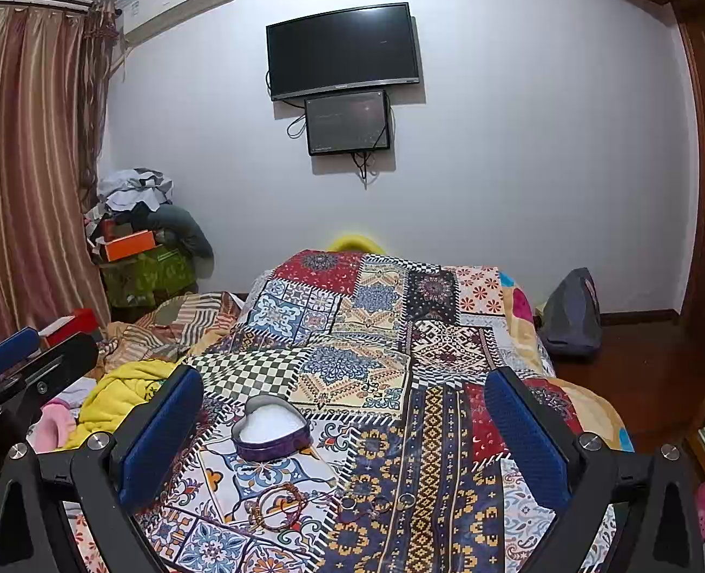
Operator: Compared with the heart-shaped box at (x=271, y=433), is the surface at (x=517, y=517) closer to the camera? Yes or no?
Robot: yes
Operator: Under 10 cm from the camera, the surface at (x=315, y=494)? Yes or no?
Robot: no
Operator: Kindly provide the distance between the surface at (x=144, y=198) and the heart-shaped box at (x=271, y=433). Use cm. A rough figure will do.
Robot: approximately 163 cm
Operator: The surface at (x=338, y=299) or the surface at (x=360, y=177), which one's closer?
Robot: the surface at (x=338, y=299)
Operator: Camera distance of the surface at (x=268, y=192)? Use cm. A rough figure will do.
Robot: approximately 169 cm
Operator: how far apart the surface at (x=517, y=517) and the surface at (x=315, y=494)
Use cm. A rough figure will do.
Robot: approximately 22 cm
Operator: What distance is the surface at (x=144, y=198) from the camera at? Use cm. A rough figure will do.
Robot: approximately 150 cm
